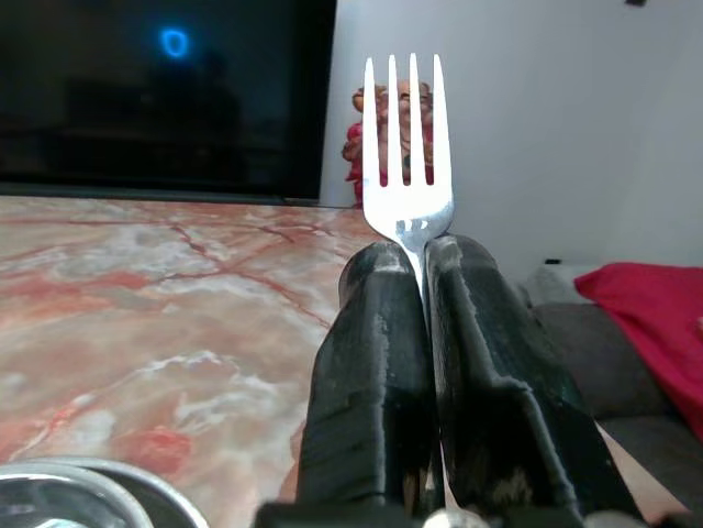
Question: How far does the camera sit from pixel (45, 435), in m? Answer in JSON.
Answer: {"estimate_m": 0.288}

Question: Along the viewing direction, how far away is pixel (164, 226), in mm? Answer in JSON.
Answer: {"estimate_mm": 671}

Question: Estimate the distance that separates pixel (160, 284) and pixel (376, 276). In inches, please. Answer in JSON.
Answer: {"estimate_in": 18.6}

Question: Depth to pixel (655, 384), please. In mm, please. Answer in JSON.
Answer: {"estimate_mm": 871}

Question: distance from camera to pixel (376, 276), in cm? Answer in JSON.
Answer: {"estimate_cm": 7.8}

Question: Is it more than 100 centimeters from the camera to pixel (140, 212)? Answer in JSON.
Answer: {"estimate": false}

